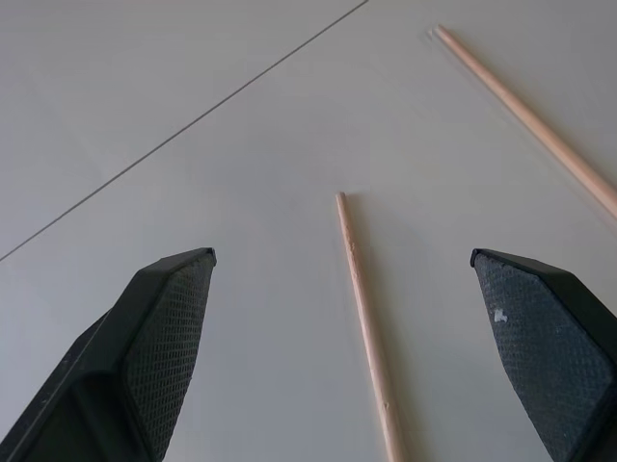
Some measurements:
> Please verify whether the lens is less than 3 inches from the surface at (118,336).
yep
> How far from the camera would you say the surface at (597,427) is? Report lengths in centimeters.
6.0
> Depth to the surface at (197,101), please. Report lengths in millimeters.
200
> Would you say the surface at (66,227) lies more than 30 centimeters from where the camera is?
nope
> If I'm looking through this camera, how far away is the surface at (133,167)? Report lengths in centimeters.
19.2
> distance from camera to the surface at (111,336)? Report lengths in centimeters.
6.1
